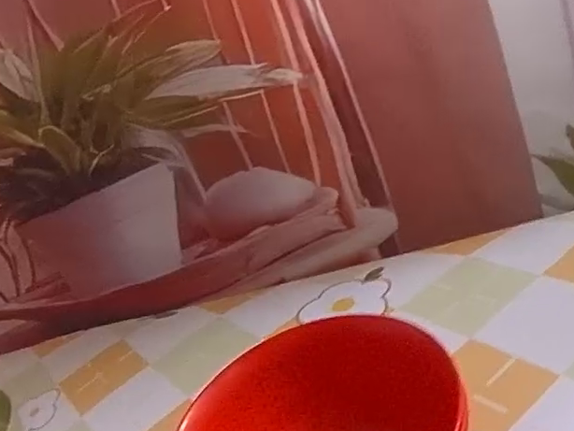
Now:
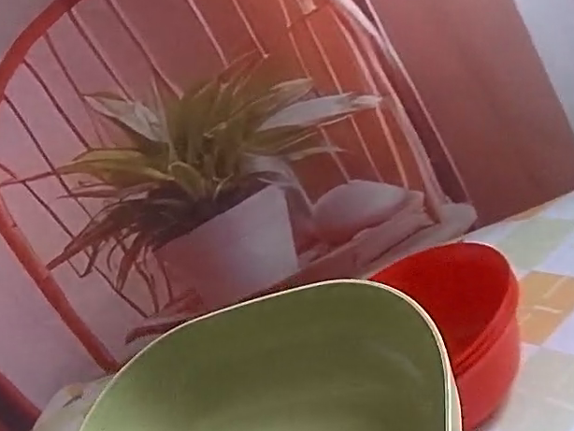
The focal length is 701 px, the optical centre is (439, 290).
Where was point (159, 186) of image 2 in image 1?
[26, 153]
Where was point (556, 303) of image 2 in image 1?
[503, 397]
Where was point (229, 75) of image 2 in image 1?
[120, 27]
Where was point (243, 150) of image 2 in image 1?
[128, 119]
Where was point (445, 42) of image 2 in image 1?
[389, 16]
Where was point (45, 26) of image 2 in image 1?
out of view
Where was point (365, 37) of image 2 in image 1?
out of view
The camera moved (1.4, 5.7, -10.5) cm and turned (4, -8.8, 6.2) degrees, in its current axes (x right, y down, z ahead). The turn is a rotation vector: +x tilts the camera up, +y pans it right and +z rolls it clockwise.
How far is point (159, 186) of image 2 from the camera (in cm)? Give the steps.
Same point in image 1: (26, 153)
Lens distortion: too large to triangulate
Estimated depth ≈ 61.2 cm
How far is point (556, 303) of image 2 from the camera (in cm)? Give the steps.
Same point in image 1: (503, 397)
Lens distortion: small
Corrected for the turn = (503, 397) rotated by (-4, 8.8, -6.2) degrees = (630, 438)
Disparity in y = 438 - 303 = 135 px
Pixels from centre = 438 - 290 = 148 px
Depth = (focal length · move down - pixels from centre · move ahead) / disparity = (701 · 5.7 - 148 · (-10.5)) / 135 = (3995.7 - (-1554)) / 135 = 5549.7 / 135 = 41.1 cm
